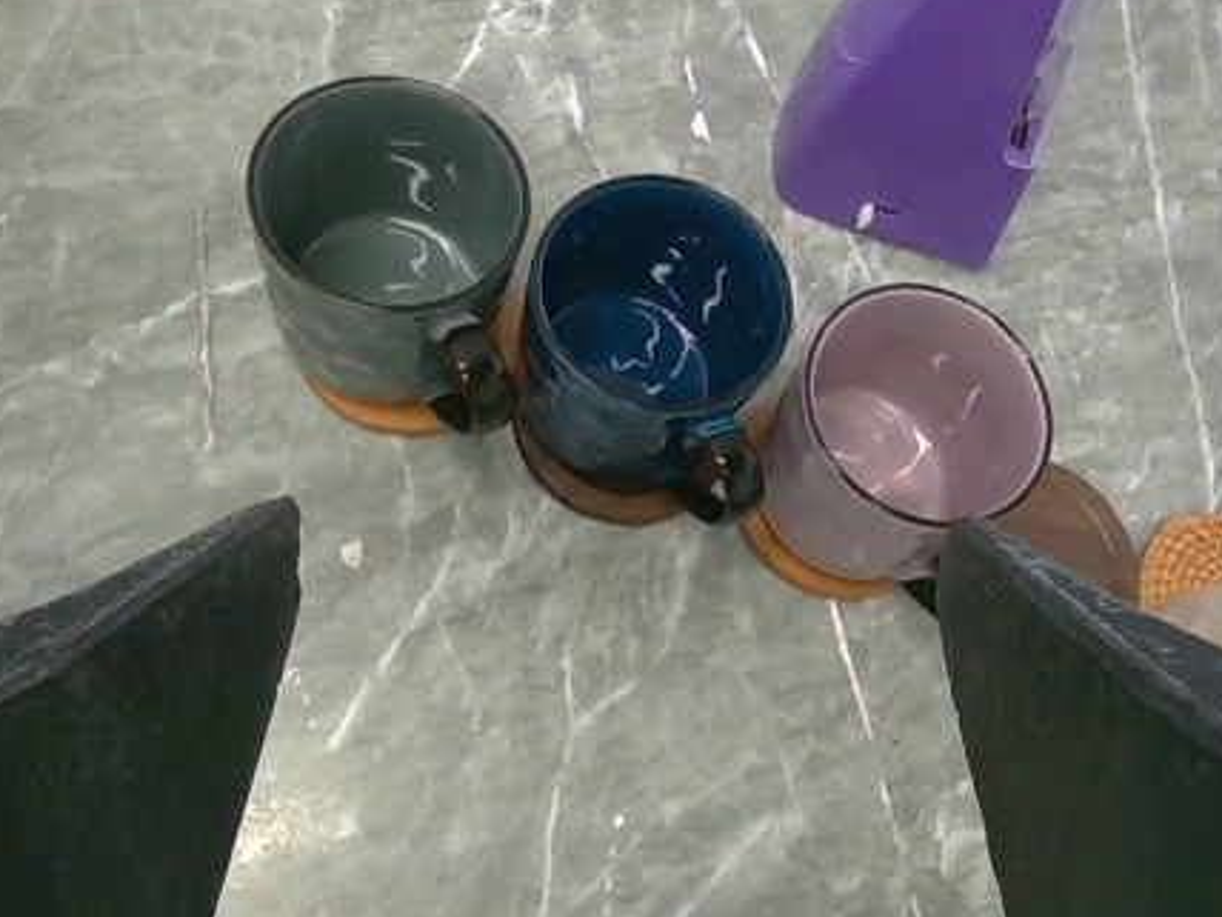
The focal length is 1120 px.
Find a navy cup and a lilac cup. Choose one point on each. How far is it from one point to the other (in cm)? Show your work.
Navy cup: pixel (655, 327), depth ~ 45.0 cm
Lilac cup: pixel (915, 412), depth ~ 45.3 cm
Gap across the image ~ 11.0 cm
Depth gap = 45.3 - 45.0 = 0.3 cm
Total distance = sqrt(gap across the image**2 + depth gap**2) = sqrt(11.0**2 + 0.3**2) = 11.0 cm
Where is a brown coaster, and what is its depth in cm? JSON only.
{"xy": [1060, 518], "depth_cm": 47.1}
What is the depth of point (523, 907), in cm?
37.3
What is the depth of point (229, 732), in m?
0.13
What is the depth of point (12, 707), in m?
0.09
